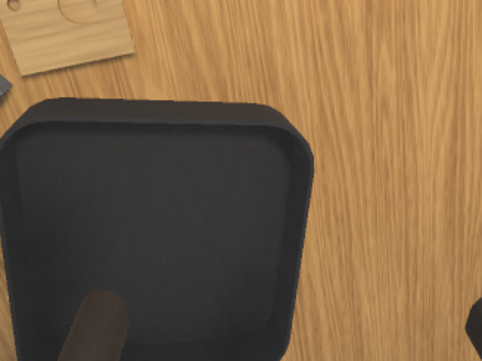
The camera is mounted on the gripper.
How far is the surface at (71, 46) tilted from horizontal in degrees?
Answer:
0
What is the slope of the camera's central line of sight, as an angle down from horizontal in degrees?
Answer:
64
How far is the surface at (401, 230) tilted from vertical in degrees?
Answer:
90
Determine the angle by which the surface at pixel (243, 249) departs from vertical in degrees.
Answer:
90
